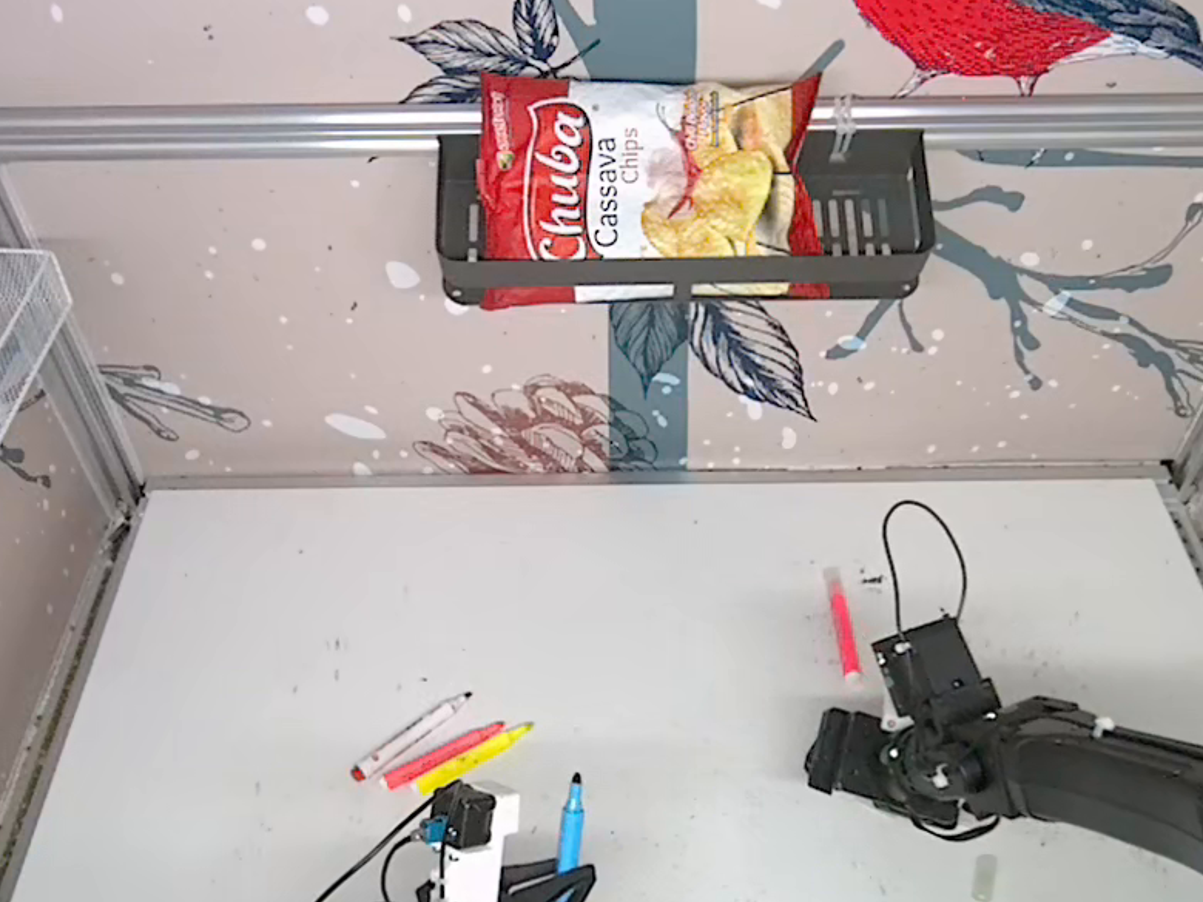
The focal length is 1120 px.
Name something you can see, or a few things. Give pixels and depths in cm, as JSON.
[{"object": "yellow highlighter pen", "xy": [477, 759], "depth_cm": 100.0}, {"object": "pink-red highlighter pen", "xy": [841, 609], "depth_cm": 112.6}, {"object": "blue highlighter pen", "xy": [572, 850], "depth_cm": 74.7}, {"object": "red cassava chips bag", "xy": [574, 165], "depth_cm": 88.6}, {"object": "black wire basket", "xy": [878, 195], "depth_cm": 96.3}, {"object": "pink highlighter pen", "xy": [395, 780], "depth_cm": 99.6}]
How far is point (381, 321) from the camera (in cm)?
112.7
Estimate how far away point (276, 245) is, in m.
1.06
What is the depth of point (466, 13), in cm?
91.0
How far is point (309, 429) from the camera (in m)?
1.23
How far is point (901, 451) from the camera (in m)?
1.25
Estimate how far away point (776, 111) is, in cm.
87.2
